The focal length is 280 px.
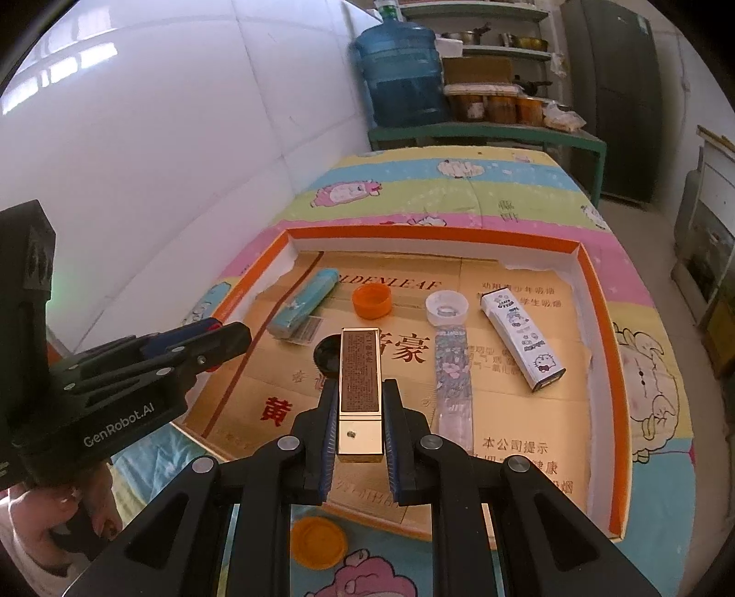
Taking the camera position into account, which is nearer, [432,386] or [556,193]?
[432,386]

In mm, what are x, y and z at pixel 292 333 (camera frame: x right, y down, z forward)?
(-56, 15, 220)

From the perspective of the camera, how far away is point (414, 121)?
0.758 m

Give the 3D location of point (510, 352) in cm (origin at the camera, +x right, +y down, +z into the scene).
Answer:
(9.8, 2.5, 17.0)

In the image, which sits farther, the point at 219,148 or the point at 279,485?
the point at 219,148

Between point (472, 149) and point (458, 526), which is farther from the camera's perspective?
point (472, 149)

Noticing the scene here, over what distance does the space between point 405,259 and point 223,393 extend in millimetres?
201

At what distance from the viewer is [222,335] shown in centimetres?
14.2

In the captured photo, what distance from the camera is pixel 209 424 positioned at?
0.180 metres

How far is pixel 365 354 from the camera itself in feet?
0.408

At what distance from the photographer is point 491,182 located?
373 mm

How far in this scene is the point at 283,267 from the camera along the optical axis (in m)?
0.296

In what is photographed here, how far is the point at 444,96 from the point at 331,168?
54.1 centimetres

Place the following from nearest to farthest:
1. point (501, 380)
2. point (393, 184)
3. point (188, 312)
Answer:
1. point (501, 380)
2. point (188, 312)
3. point (393, 184)

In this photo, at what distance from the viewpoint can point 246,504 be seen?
0.175ft

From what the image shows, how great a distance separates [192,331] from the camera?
0.160m

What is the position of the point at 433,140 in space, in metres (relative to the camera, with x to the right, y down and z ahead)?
(0.238, -0.580, 0.798)

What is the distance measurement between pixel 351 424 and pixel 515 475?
0.209ft

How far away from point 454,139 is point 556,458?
37.89 inches

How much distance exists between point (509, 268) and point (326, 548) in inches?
9.88

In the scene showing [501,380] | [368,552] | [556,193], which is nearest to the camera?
[368,552]

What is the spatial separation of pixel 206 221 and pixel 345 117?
1.830 feet

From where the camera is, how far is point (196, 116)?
0.258 meters
